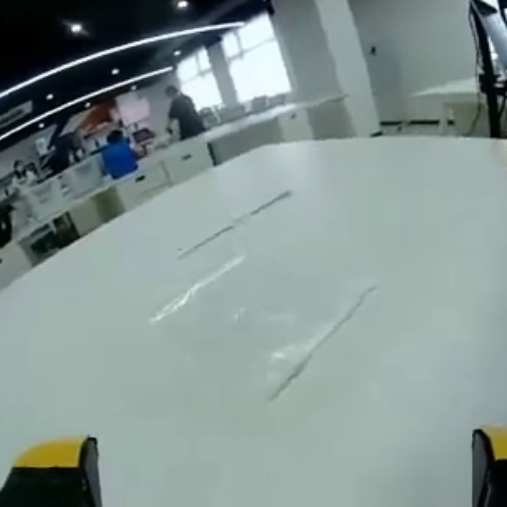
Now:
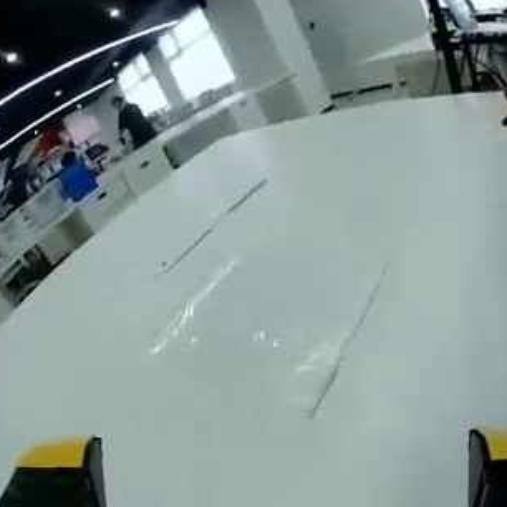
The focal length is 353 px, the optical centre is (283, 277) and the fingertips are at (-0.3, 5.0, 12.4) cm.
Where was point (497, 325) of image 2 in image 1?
[467, 347]
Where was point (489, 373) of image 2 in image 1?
[449, 387]
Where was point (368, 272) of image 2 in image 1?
[360, 284]
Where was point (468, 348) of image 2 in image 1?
[434, 363]
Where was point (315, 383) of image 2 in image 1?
[285, 371]
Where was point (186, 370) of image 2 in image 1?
[175, 344]
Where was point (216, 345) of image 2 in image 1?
[208, 326]
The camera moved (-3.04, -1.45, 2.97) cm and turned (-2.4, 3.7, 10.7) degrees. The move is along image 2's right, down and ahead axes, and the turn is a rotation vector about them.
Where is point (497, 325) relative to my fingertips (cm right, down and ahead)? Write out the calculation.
Same point in image 1: (467, 347)
Lens distortion: too large to triangulate
Depth by eye ~ 23.7 cm
Right of the camera ~ 16.7 cm
Down from the camera ~ 3.8 cm
Offset = (right, down, depth) - fingertips = (16.7, 3.8, 23.7) - (-0.3, 5.0, 12.4) = (17.0, -1.2, 11.3) cm
Between the fingers? no
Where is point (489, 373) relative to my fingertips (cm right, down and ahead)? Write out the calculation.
Same point in image 1: (449, 387)
Lens distortion: too large to triangulate
Depth by eye ~ 21.1 cm
Right of the camera ~ 14.5 cm
Down from the camera ~ 6.8 cm
Offset = (right, down, depth) - fingertips = (14.5, 6.8, 21.1) - (-0.3, 5.0, 12.4) = (14.8, 1.8, 8.7) cm
Between the fingers? no
